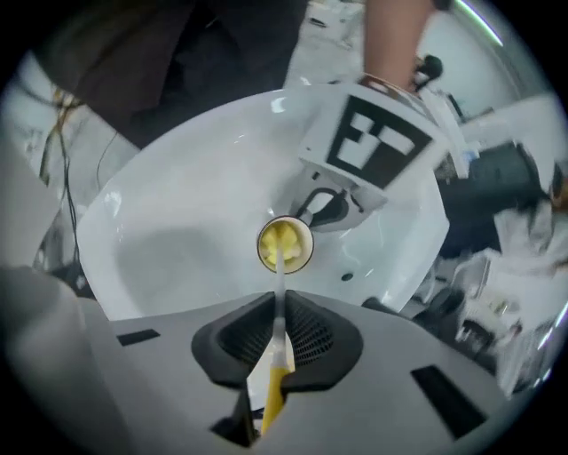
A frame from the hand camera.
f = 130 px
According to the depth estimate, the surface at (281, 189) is 9.0 inches from the camera.
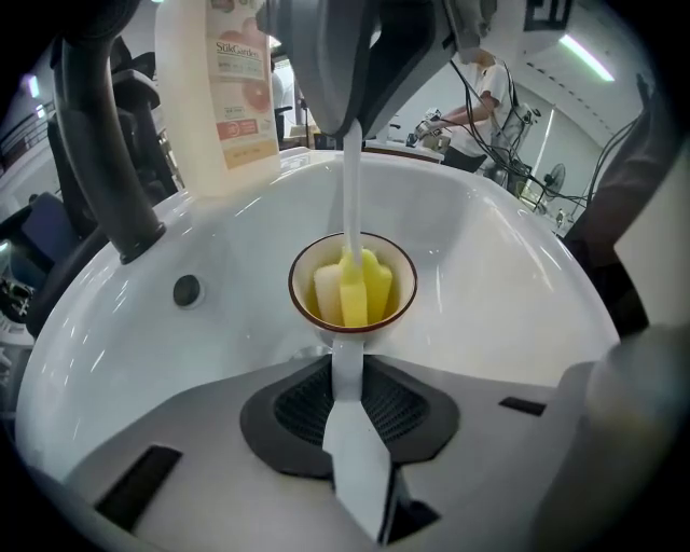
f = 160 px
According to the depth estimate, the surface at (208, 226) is 4.3 inches from the camera.
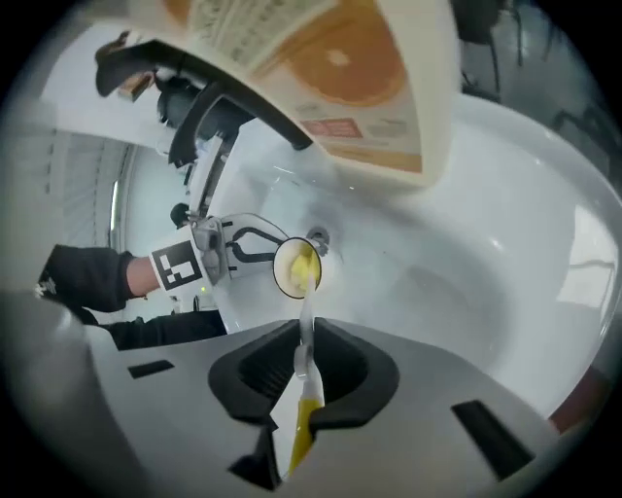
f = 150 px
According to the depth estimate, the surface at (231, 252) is 7.9 inches from the camera.
